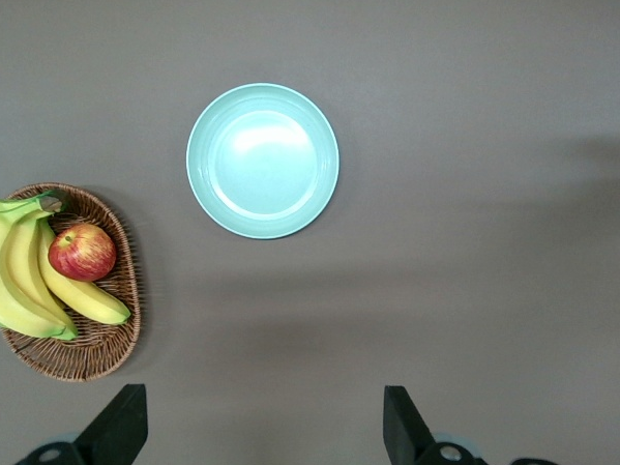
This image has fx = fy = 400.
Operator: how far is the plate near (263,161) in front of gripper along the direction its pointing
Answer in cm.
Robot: 38.5 cm.
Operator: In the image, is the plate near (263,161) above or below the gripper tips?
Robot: Above.
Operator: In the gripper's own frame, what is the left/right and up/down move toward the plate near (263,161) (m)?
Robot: 0.029 m left; 0.138 m up.
